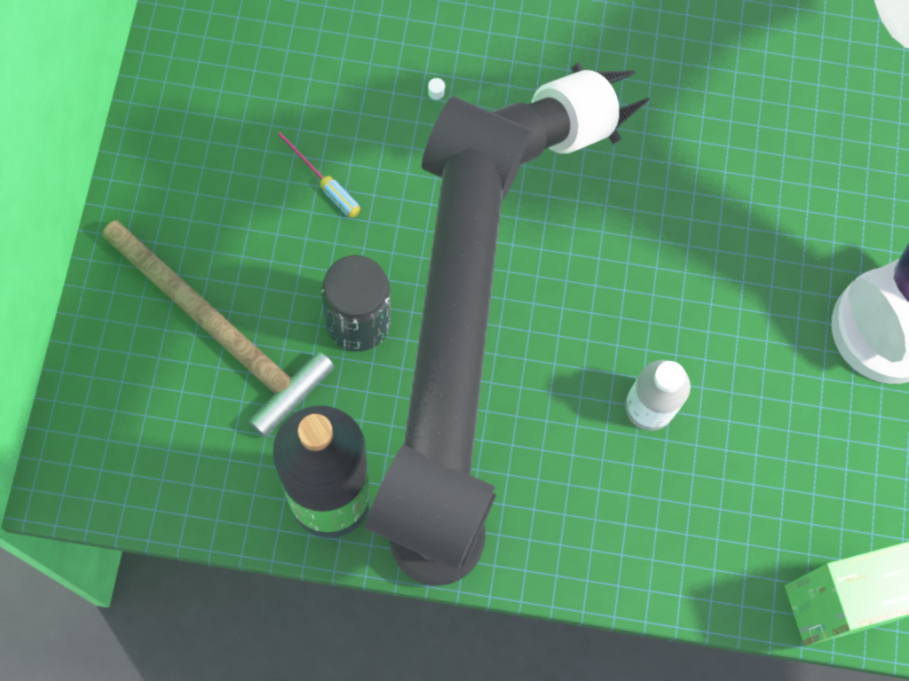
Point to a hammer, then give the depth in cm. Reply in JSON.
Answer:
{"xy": [225, 333], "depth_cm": 158.2}

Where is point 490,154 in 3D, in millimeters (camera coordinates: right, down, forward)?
(35, -181, 1369)

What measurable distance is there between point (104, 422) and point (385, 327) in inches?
13.02

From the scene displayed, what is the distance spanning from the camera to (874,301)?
59.77 inches

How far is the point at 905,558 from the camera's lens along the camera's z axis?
4.586 ft

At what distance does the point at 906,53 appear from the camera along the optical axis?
175.5cm

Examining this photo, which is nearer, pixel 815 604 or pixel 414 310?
pixel 815 604

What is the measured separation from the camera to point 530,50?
1.735 m

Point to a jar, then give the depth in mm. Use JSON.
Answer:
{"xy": [357, 302], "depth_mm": 1490}

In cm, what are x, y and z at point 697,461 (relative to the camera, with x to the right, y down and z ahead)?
(27.3, 13.6, 158.5)

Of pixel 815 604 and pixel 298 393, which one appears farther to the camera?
pixel 298 393

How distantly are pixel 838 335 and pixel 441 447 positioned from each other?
2.046ft

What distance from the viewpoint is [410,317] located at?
1.623 metres

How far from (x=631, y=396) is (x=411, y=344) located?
0.258 meters

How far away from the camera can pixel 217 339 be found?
1587 millimetres

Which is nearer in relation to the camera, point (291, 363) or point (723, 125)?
point (291, 363)

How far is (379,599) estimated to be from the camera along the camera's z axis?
2.141 metres

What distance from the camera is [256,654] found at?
2.109 meters

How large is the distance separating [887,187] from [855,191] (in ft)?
0.130
